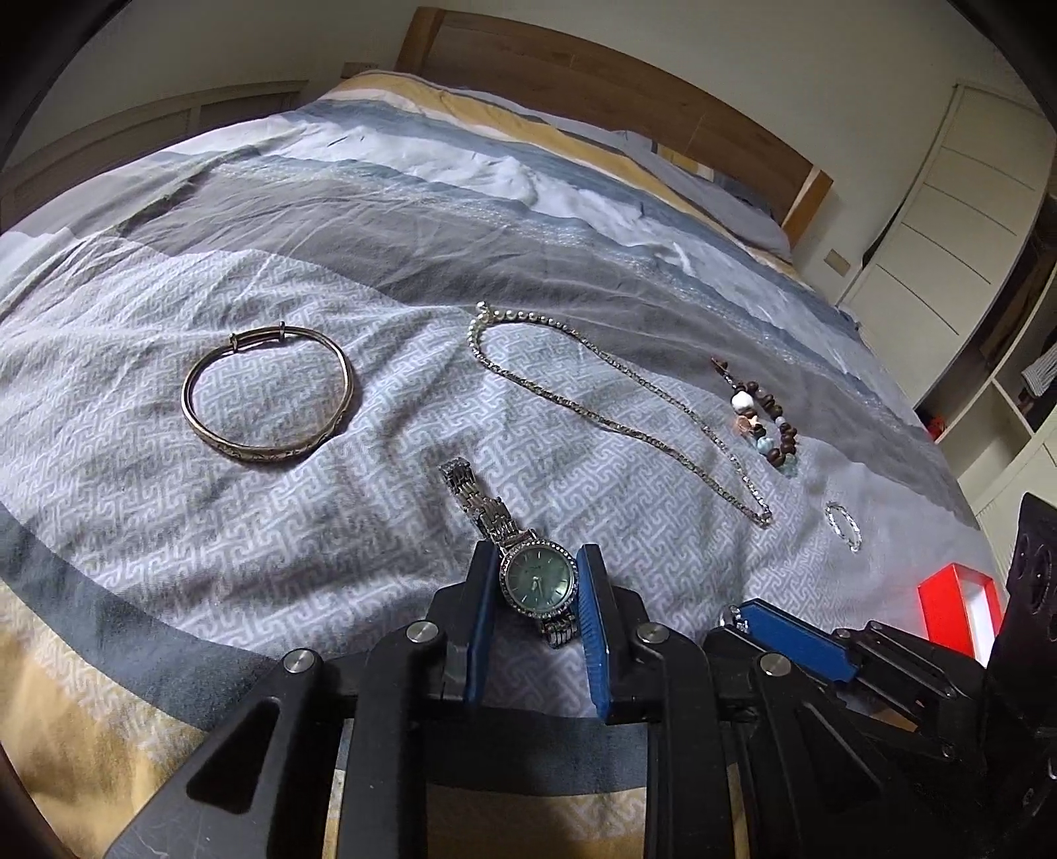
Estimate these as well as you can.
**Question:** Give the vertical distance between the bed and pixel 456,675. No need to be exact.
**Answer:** about 1 in

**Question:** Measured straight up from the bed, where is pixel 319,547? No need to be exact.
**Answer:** about 0 in

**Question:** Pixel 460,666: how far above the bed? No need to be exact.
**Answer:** about 1 in

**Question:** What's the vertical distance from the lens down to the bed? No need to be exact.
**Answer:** about 4 in

